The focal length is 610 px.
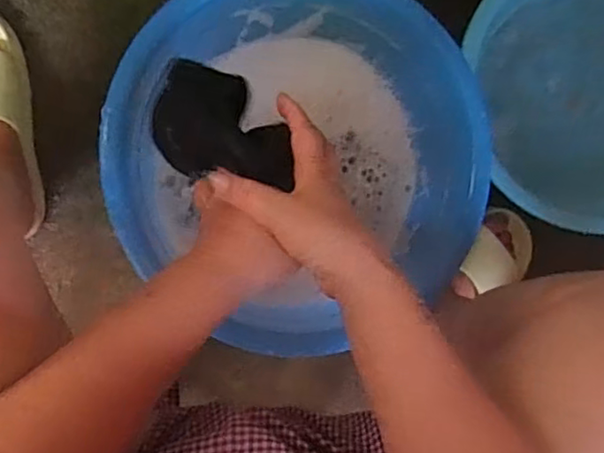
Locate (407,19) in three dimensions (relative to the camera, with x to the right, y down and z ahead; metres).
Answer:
(0.111, -0.217, 0.675)

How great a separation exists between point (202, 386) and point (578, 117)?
0.605 m

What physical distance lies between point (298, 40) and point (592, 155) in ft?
1.356

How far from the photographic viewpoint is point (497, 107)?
0.826 m

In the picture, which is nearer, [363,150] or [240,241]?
[240,241]

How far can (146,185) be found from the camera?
62.3 centimetres

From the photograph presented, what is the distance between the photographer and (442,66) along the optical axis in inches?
27.02

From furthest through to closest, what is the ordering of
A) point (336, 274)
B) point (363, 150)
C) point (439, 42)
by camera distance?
point (363, 150) > point (439, 42) > point (336, 274)

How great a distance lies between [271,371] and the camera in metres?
0.796

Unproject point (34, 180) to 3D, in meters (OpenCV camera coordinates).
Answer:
(-0.305, -0.052, 0.699)

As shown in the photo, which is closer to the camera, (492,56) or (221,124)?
(221,124)

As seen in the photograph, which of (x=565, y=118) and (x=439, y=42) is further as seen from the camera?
(x=565, y=118)

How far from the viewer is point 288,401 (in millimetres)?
795

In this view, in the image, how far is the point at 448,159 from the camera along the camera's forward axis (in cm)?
70.0

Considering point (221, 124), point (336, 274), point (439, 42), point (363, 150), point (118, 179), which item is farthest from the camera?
point (363, 150)

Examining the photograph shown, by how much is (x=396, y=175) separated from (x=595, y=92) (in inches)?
11.58

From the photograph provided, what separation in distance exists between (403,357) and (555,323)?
121mm

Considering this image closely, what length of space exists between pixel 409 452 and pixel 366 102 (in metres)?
0.487

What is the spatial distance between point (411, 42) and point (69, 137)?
0.407 metres

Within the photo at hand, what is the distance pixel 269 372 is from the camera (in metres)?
0.795

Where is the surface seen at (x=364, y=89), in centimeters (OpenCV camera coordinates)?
(7.5, -16.1, 75.1)

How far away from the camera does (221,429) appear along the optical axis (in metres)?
0.365

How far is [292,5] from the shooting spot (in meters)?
0.674
